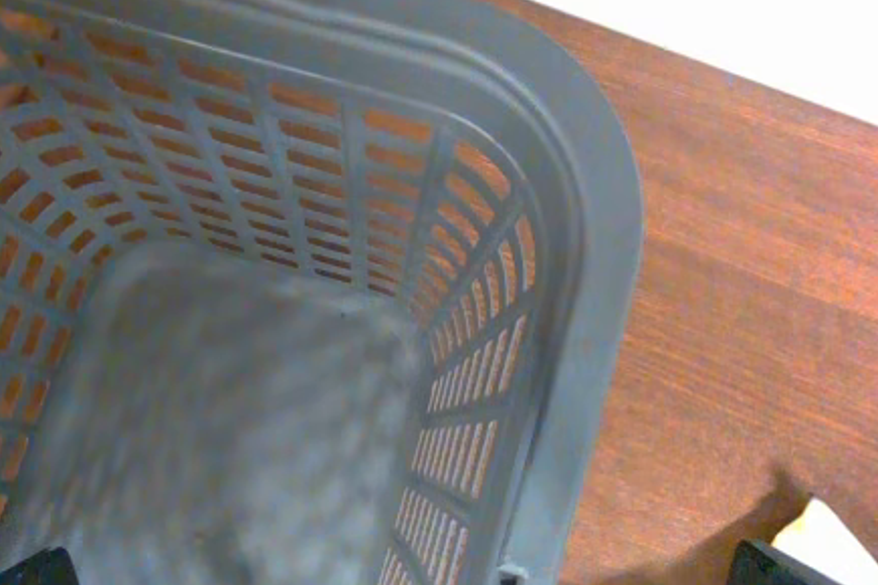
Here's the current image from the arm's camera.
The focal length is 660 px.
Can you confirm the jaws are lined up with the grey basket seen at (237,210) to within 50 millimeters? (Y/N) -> N
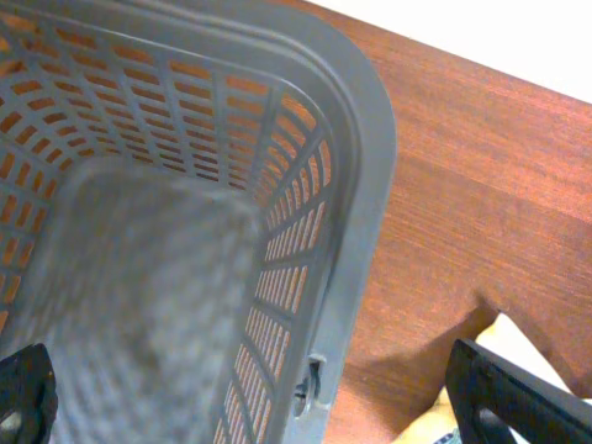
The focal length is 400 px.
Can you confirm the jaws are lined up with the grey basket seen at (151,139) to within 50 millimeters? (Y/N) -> N
